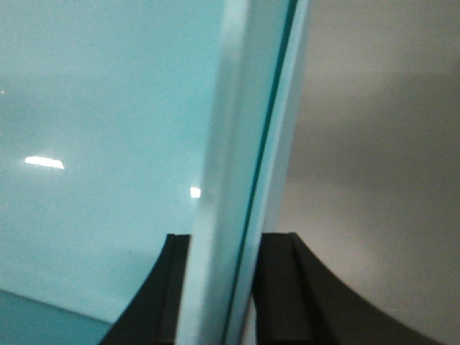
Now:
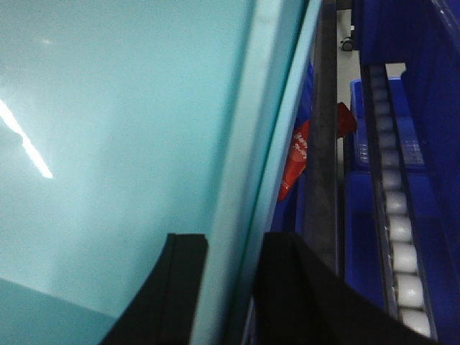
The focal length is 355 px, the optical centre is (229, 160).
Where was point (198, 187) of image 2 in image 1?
[195, 169]
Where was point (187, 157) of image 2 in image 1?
[184, 139]
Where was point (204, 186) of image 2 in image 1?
[201, 168]
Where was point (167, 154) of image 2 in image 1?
[163, 135]
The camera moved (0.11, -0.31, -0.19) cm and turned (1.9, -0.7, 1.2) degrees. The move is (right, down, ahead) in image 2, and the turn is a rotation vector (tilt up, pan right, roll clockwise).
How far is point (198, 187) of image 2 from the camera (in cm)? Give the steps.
Match in image 1: (195, 169)
Lens distortion: small
Corrected for the turn = (195, 169) rotated by (-1.9, 0.7, -1.2) degrees = (200, 181)
Shift in y = 181 - 187 = -6 px, too small to triangulate
Depth ≈ 19.0 cm
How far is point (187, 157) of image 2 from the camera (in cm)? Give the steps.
Match in image 1: (184, 139)
Lens distortion: small
Corrected for the turn = (184, 139) rotated by (-1.9, 0.7, -1.2) degrees = (188, 152)
Shift in y = 152 - 157 = -5 px, too small to triangulate
Depth ≈ 19.4 cm
